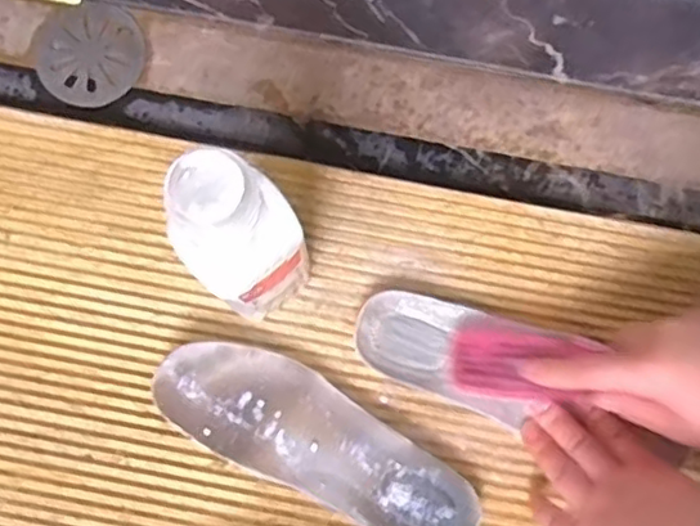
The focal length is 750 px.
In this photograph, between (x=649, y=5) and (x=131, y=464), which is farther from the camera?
(x=131, y=464)

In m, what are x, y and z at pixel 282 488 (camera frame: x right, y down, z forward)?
(-0.044, 0.147, 0.487)

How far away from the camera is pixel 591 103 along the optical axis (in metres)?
0.55

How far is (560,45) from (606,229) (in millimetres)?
128

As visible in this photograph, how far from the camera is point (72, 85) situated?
1.787 ft

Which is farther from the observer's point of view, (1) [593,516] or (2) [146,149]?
(2) [146,149]

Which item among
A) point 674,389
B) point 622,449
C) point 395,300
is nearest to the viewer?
point 674,389

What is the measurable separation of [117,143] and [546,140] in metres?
0.30

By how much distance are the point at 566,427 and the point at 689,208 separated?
188 mm

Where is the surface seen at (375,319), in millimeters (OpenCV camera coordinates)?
(17, 37, 498)

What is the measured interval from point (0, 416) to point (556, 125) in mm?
432

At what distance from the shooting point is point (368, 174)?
0.53 meters

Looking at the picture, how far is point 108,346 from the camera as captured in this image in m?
0.50

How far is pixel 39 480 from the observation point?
48.6 cm

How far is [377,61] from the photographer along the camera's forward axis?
0.55 meters

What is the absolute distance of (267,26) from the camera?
0.55 m

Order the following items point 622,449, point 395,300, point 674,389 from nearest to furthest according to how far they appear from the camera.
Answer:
point 674,389 → point 622,449 → point 395,300

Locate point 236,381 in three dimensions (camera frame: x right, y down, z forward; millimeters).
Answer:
(-74, 77, 488)

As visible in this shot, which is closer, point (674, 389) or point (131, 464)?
point (674, 389)

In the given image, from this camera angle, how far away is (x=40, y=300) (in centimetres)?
50.5

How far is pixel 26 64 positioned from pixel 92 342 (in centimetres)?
21.1

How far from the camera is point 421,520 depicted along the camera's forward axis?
0.48 m

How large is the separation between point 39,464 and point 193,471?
100 mm
